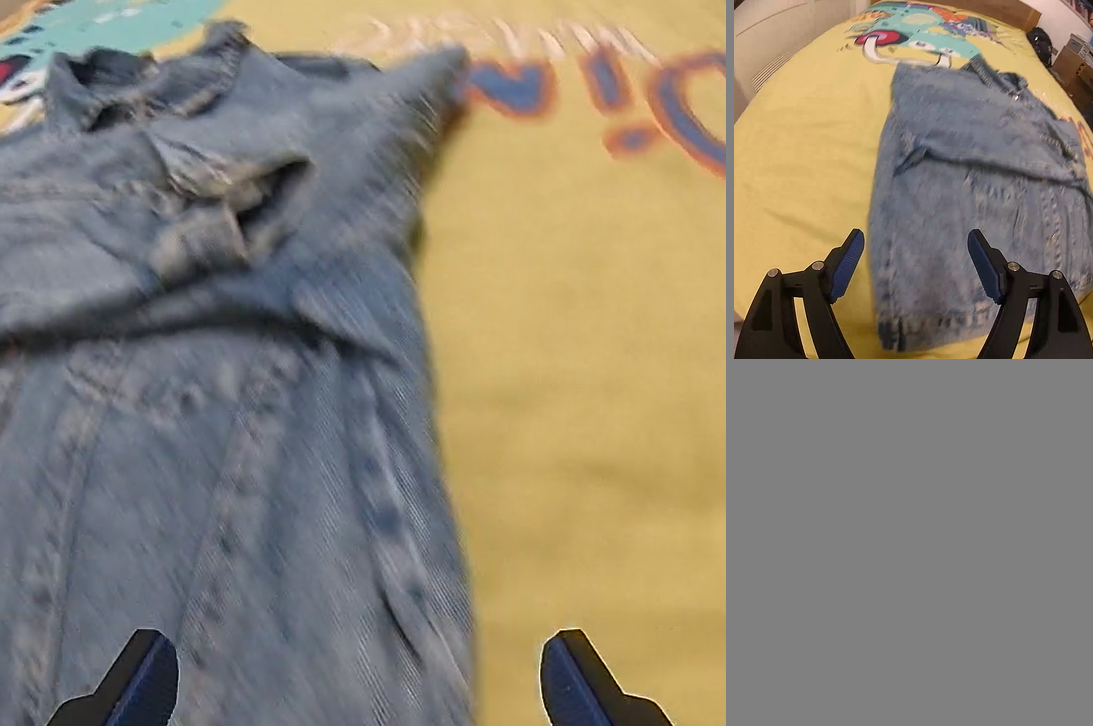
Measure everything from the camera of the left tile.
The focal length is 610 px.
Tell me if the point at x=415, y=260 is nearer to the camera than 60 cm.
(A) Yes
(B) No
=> (A) Yes
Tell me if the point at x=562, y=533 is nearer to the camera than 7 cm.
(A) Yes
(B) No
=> (B) No
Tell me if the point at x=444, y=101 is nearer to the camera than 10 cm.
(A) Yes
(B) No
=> (B) No
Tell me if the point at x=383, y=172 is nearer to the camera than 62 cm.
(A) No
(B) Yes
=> (B) Yes
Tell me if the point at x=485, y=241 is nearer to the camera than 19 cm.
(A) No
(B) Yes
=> (A) No
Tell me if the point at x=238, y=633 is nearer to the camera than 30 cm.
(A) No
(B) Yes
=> (B) Yes
